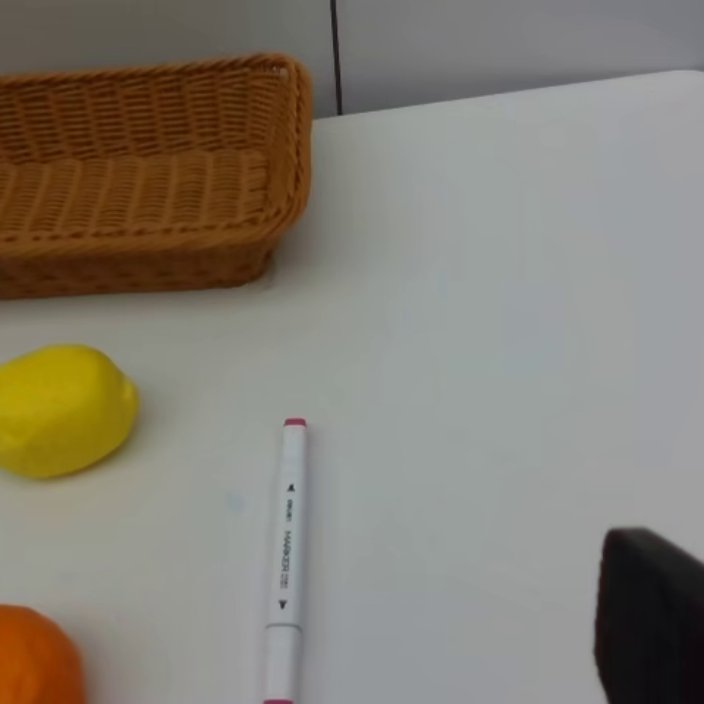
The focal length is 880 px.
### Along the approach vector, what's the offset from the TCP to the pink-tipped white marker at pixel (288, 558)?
~24.6 centimetres

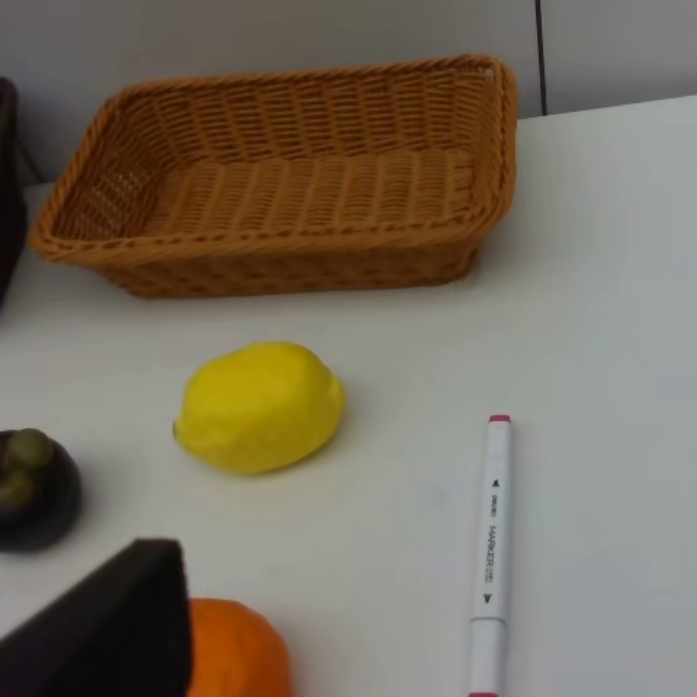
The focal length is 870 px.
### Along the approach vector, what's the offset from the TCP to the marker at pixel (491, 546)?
~24.9 centimetres

